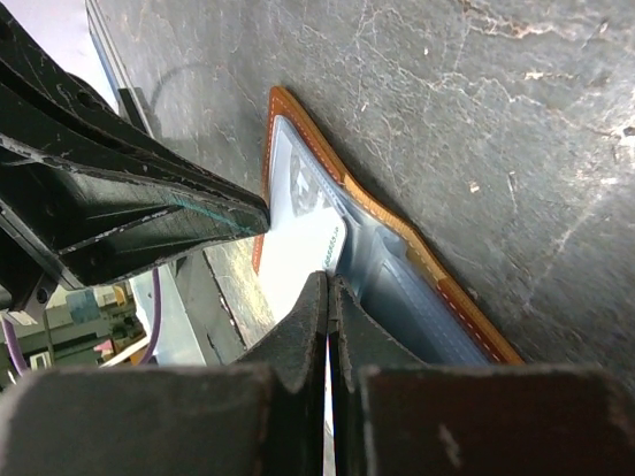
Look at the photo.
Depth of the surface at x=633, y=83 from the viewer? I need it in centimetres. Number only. 6.8
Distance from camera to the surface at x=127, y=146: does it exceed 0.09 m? yes
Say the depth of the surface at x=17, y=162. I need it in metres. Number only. 0.151
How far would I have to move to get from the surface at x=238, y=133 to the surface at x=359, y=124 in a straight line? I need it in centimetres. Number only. 10.3
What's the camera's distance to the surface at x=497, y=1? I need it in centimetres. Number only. 8.5
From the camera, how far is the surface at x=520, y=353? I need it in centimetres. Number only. 10.0
